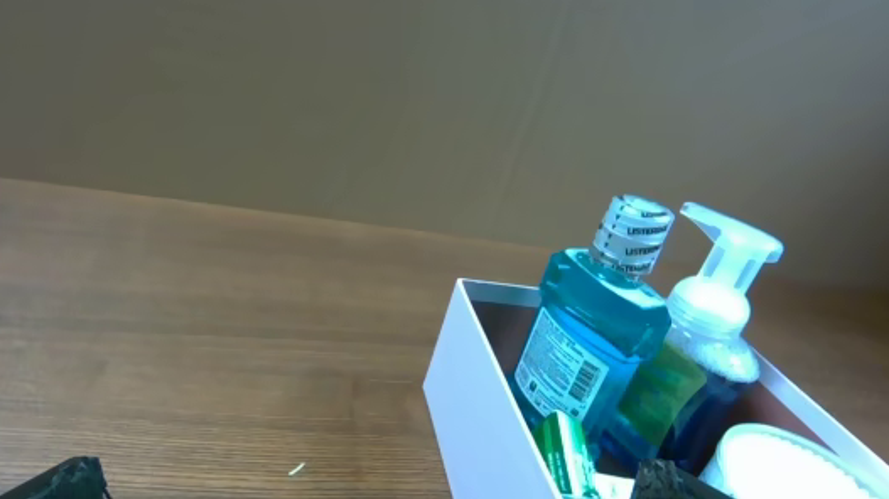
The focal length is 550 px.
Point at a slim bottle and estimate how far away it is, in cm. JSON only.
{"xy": [599, 329], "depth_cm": 29.0}
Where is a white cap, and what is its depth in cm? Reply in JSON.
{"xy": [709, 305], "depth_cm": 31.2}
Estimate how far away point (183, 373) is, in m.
0.362
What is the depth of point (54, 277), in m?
0.426
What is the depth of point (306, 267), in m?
0.518
